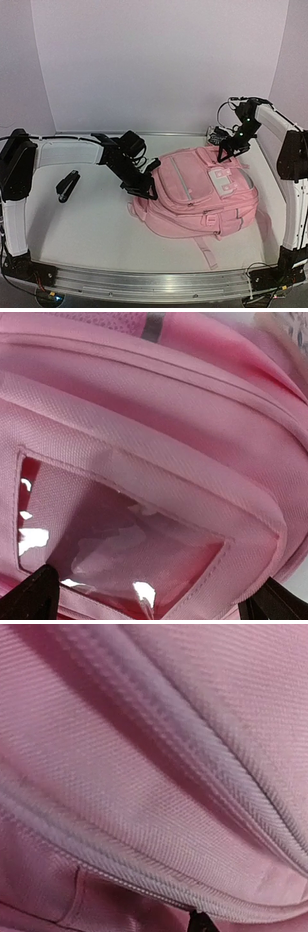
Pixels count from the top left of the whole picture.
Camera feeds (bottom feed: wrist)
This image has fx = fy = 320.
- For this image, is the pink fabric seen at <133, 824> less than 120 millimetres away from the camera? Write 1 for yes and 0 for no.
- 1
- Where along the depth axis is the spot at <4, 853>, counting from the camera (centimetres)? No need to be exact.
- 8 centimetres.
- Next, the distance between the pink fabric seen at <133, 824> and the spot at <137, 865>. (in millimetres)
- 12 millimetres.
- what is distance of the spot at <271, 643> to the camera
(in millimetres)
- 89 millimetres.
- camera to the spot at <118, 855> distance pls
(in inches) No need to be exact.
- 3 inches.
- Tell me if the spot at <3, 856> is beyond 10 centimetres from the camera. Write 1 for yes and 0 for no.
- 0
